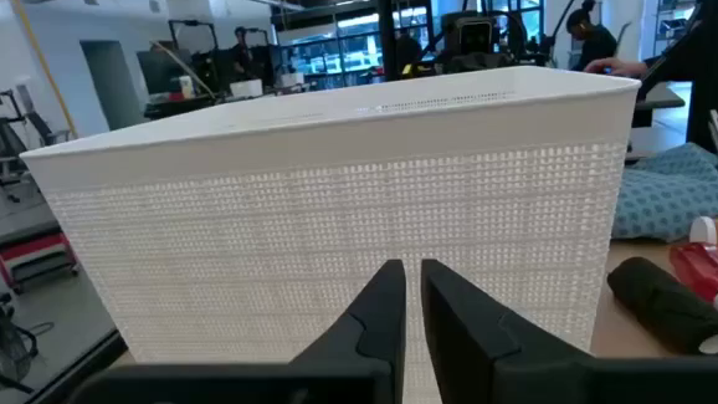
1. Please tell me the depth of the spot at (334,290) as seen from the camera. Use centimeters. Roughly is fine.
Roughly 24 centimeters.
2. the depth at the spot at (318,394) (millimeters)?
The depth is 35 millimeters.
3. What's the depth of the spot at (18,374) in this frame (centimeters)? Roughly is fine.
Its depth is about 157 centimeters.
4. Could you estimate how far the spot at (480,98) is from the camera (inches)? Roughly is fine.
Depth: 17 inches.
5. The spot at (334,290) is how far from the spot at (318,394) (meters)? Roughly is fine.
My estimate is 0.21 meters.
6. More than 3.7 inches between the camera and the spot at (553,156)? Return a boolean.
true
